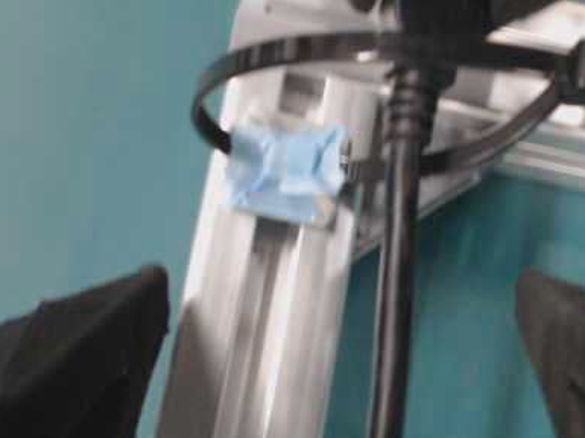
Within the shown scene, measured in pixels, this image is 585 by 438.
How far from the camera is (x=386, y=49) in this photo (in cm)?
12.1

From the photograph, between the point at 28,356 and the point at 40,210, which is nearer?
the point at 28,356

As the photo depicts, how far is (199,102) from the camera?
14.5cm

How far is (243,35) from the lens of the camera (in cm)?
17.7

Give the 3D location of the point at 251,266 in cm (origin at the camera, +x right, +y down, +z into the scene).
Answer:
(-0.7, 0.8, 16.7)

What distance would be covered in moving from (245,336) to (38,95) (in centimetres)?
6.9

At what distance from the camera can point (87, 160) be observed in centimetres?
19.6

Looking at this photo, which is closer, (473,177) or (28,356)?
(28,356)

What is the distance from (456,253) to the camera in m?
0.196

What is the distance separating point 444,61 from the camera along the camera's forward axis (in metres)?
0.120

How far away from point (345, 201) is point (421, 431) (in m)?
0.050

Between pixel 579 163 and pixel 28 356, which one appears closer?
pixel 28 356

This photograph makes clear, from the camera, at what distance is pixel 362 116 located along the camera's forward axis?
0.171 metres

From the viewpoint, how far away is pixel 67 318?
0.112 m

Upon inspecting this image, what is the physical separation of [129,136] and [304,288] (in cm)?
5.6

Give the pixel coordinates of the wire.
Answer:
[395, 333]

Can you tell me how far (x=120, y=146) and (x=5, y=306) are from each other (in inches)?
1.51

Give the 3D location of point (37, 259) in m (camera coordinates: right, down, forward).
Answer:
(-0.048, 0.008, 0.189)
